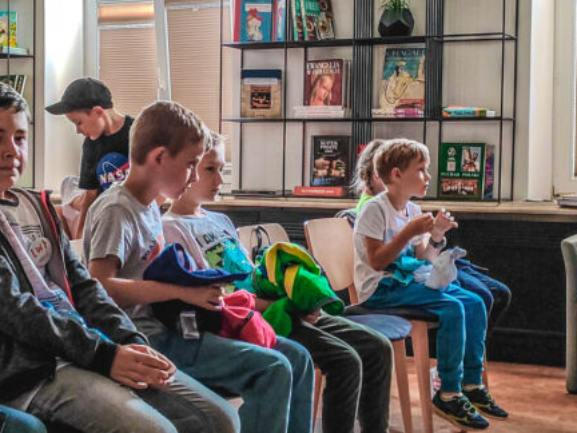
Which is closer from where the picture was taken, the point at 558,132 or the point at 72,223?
the point at 72,223

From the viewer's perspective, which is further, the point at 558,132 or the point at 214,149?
the point at 558,132

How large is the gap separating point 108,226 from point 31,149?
189 inches

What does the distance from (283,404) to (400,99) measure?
141 inches

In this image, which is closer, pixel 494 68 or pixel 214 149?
pixel 214 149

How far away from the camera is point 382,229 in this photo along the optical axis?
3646 mm

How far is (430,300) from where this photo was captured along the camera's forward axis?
12.1ft

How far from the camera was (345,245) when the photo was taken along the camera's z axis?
12.5 ft

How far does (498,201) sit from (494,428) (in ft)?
6.01

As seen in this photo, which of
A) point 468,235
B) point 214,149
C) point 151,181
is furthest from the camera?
point 468,235

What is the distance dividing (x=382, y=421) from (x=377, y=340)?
0.73 ft

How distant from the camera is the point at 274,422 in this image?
7.90ft

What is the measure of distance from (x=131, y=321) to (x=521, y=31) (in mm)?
3603

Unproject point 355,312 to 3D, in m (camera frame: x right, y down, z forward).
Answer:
(0.22, 0.31, 3.55)

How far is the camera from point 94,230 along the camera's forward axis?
8.02 ft

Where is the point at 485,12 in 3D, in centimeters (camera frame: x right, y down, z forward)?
(101, -104, 560)

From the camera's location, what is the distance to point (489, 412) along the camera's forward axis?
4076 mm

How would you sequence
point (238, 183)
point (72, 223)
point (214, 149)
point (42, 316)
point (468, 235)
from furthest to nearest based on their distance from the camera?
point (238, 183), point (468, 235), point (72, 223), point (214, 149), point (42, 316)

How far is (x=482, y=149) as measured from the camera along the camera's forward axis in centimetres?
557

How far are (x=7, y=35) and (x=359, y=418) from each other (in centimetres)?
480

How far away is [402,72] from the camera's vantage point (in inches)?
228

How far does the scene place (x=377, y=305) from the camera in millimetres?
3612

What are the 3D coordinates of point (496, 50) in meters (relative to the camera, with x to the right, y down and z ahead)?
(1.06, -0.85, 5.58)
